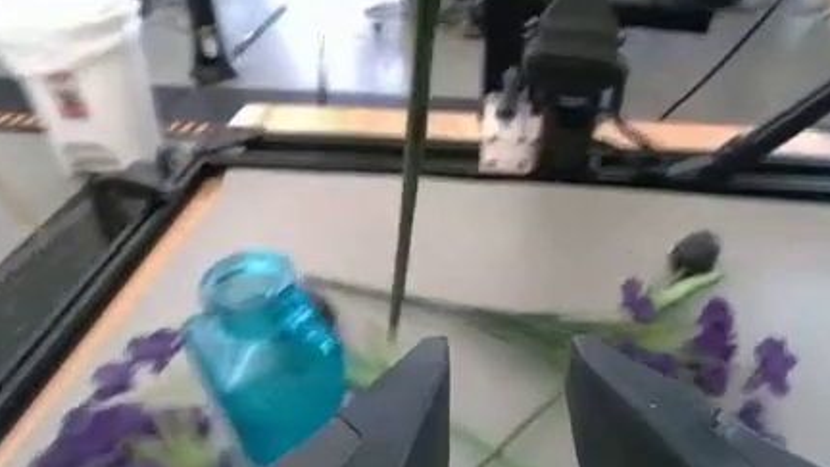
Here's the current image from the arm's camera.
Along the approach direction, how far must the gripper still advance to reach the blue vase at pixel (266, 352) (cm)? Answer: 17.5 centimetres.
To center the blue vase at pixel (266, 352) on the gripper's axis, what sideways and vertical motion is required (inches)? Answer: Left: 4.0 inches and down: 3.4 inches.
